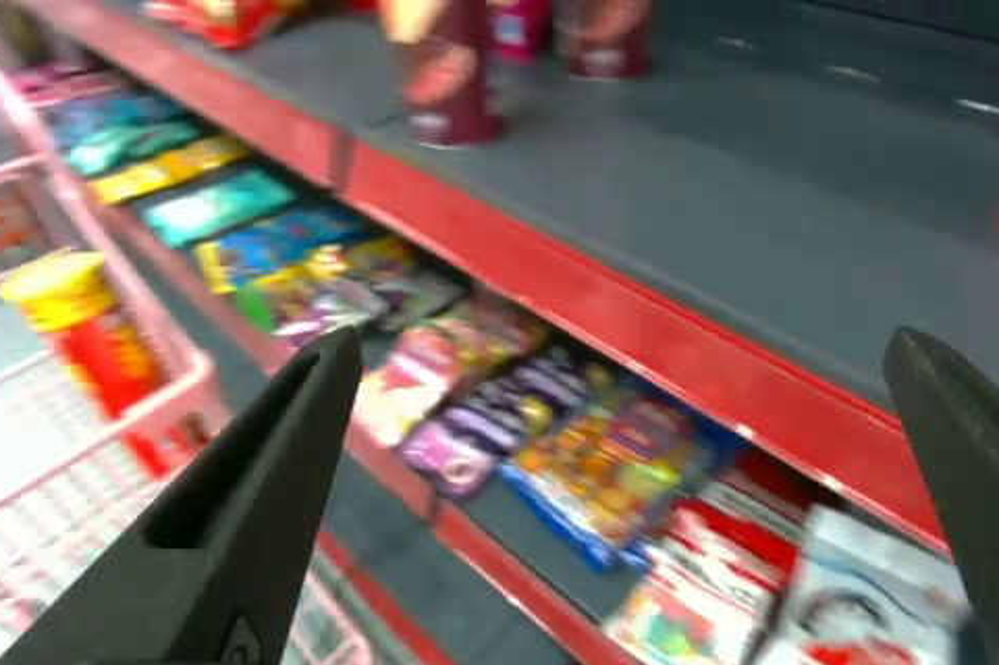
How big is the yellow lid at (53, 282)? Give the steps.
True size ≈ 5.6 cm
Endpoints: (46, 259), (66, 326)
Apparent size = √((66 − 46)² + (326 − 259)²) = 70 px
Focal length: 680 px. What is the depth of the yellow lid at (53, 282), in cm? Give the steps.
Depth = focal length × true size ÷ apparent size = 680 × 5.6 ÷ 70 = 54.4 cm
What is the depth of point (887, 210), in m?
0.370
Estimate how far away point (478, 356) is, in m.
0.852
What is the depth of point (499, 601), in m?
1.088
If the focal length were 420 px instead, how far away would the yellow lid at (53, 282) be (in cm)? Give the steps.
Depth = focal length × true size ÷ apparent size = 420 × 5.6 ÷ 70 = 33.6 cm
